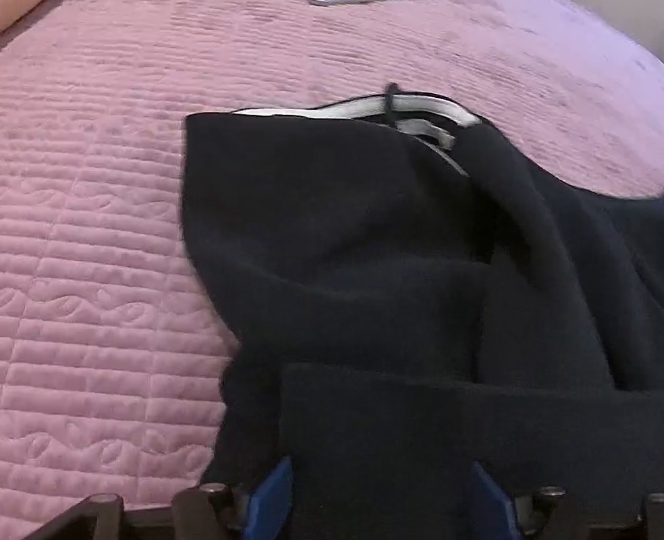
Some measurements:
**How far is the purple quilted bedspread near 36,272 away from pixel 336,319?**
15.6 centimetres.

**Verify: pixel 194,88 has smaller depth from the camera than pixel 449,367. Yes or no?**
No.

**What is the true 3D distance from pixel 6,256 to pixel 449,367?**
22.7 centimetres.

